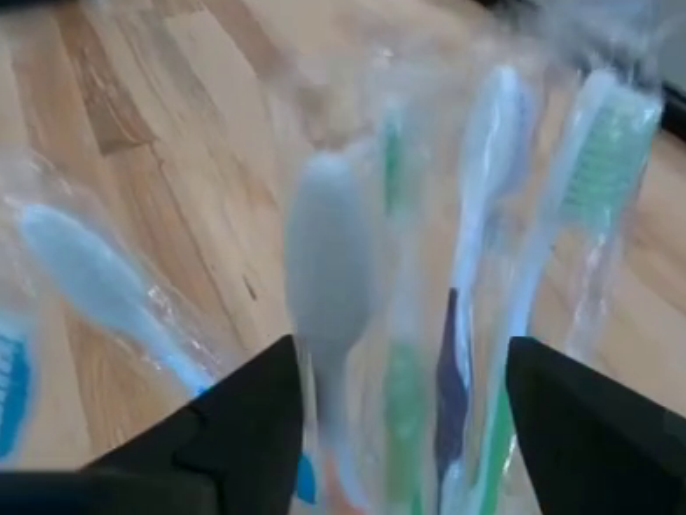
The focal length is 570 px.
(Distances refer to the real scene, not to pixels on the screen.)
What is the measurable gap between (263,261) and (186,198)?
76 mm

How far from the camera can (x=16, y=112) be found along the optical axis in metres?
0.428

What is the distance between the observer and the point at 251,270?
12.48 inches

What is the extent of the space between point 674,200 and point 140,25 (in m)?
0.459

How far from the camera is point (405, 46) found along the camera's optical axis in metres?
0.484

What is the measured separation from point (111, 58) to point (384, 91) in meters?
0.235

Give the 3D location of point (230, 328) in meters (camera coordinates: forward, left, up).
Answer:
(0.290, 0.057, -0.036)

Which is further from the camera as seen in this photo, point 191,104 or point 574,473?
point 191,104

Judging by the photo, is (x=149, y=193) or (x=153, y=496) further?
(x=149, y=193)

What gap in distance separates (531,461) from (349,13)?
19.93 inches

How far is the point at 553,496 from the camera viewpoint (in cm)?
8.5

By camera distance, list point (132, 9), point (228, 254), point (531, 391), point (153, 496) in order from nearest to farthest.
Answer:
point (153, 496) < point (531, 391) < point (228, 254) < point (132, 9)

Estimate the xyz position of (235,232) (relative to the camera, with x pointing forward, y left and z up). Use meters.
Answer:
(0.338, 0.063, 0.015)

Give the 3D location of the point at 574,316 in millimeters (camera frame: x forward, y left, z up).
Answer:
(288, -119, -30)

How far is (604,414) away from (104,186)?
0.356m

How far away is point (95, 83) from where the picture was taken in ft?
1.491

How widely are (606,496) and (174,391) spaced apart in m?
0.228

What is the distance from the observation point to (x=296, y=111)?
1.377ft

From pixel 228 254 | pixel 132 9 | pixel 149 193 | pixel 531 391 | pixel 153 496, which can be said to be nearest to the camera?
pixel 153 496

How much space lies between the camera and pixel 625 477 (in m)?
0.066

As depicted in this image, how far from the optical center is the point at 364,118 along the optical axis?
1.344 feet

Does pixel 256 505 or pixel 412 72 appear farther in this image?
pixel 412 72

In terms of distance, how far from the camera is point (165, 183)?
0.369m
